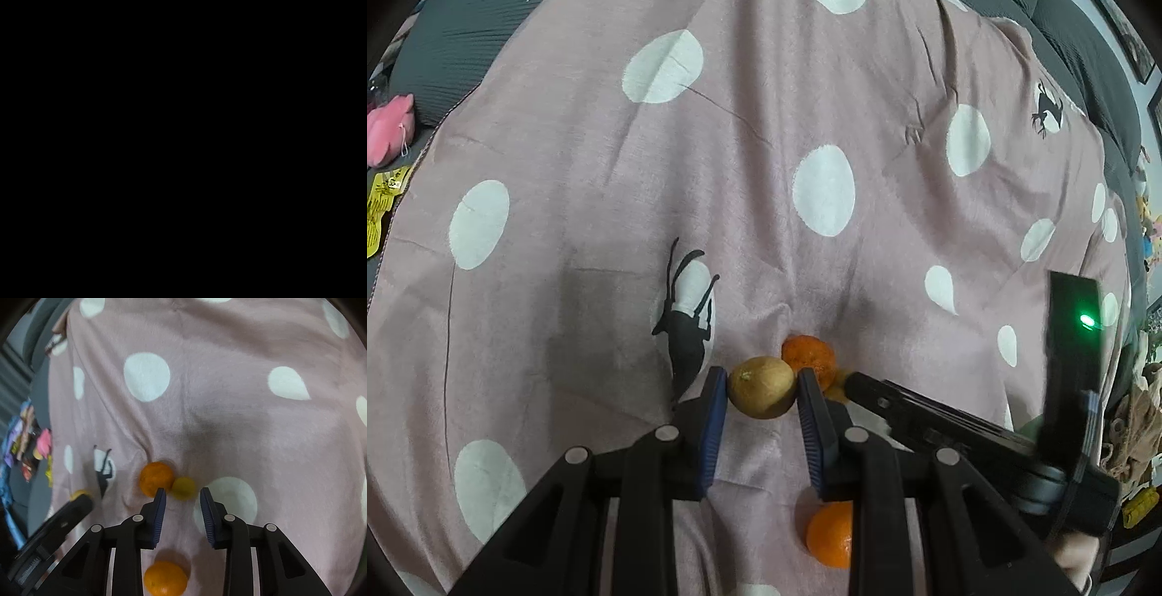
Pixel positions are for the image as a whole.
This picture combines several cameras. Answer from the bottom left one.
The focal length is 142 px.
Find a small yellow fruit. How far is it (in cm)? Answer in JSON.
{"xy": [184, 488], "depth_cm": 14.3}
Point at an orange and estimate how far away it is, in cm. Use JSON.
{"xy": [156, 478], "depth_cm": 14.6}
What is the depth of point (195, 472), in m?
0.165
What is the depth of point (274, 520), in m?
0.108
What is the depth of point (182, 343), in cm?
14.5
